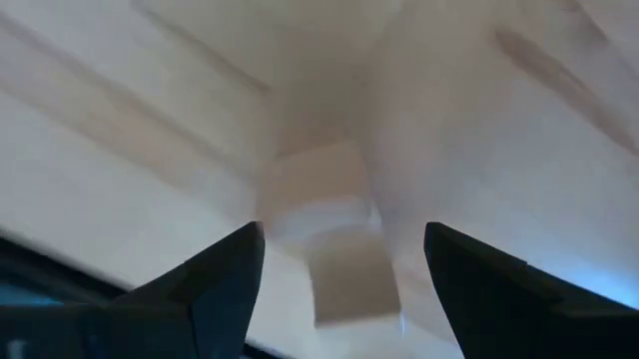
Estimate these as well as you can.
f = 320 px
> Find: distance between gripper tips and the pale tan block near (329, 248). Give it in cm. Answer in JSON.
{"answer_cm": 1.3}
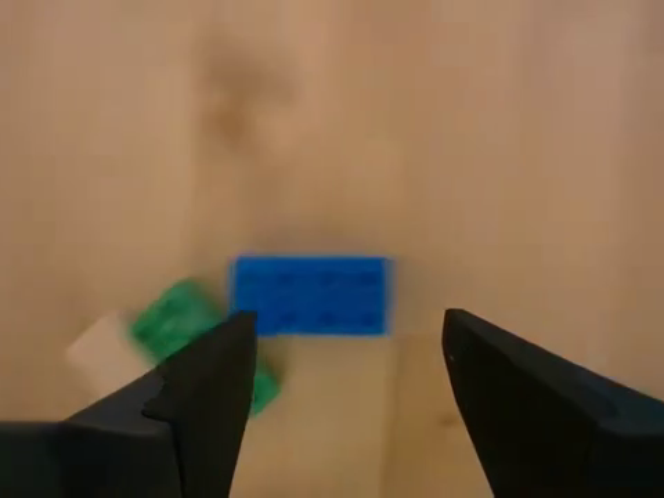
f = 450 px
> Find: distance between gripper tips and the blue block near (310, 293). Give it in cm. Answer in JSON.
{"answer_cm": 8.4}
